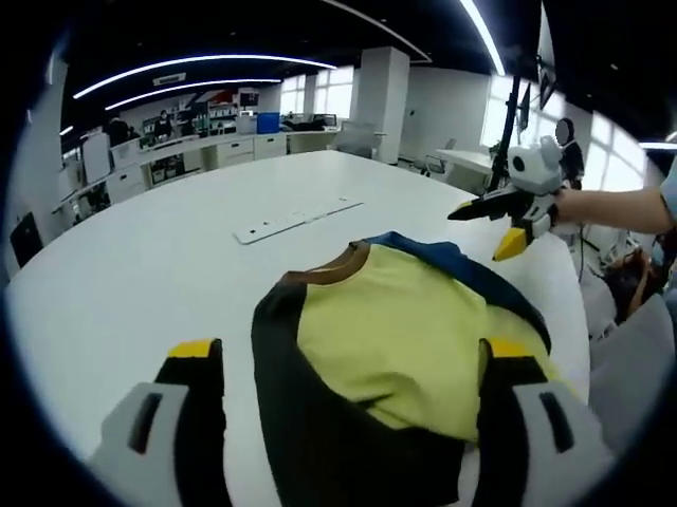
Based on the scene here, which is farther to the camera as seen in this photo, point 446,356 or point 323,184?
point 323,184

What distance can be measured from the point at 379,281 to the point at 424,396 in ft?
0.506

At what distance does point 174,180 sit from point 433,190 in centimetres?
403.0

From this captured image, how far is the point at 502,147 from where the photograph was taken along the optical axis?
729 mm

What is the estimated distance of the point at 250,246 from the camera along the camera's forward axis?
1.081ft

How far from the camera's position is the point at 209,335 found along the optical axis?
18.9 centimetres

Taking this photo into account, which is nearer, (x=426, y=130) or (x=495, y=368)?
(x=495, y=368)

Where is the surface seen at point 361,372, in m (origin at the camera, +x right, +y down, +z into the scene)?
(0.011, 0.104, 0.165)

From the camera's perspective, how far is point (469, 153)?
257.5cm

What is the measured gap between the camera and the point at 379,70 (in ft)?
10.707

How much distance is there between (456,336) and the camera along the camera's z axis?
19.4 cm

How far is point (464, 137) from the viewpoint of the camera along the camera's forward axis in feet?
12.506

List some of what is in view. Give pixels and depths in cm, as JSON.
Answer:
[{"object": "bench", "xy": [159, 265], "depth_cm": 26.0}, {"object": "shirt", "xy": [397, 337], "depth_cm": 20.0}, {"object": "white strip", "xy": [296, 219], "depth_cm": 41.3}]

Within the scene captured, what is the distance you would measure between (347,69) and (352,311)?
6.247m

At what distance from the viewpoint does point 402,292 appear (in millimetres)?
259

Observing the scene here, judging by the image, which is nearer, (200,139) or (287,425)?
(287,425)

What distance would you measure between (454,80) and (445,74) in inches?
9.97

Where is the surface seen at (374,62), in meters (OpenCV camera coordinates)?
(0.522, -3.632, 3.236)
